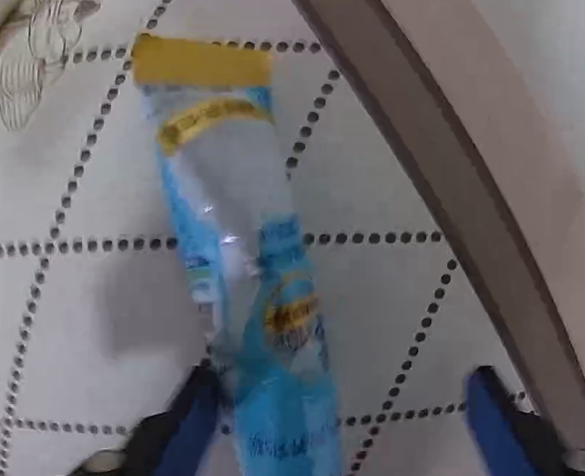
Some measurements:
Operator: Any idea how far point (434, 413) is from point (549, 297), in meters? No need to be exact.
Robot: Approx. 0.05 meters
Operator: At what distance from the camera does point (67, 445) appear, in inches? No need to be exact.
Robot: Approx. 4 inches
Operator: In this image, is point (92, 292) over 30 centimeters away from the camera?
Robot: Nope
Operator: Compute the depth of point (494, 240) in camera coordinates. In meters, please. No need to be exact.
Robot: Approx. 0.12 meters
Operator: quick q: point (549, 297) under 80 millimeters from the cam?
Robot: Nope
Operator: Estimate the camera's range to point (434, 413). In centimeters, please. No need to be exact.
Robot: Approx. 13 centimeters
